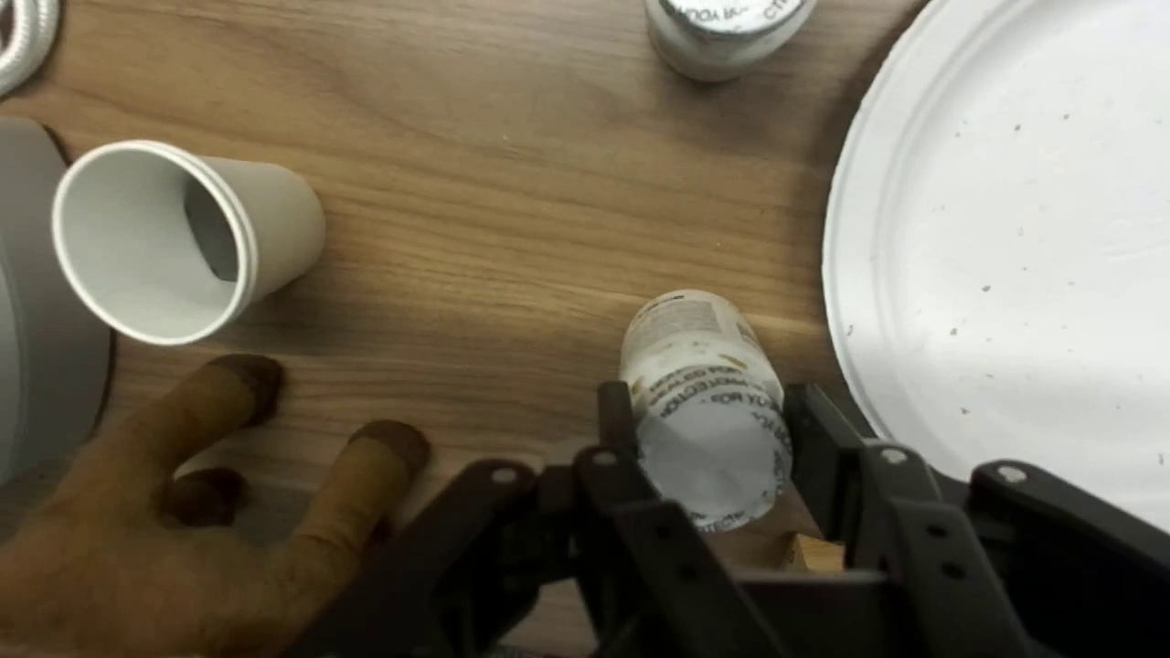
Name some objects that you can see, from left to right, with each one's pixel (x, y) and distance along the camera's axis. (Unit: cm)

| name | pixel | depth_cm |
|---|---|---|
| white rope | [35, 23] | 24.5 |
| gray plastic object | [55, 355] | 25.6 |
| white paper cup | [124, 242] | 21.9 |
| white paper plate | [996, 266] | 23.3 |

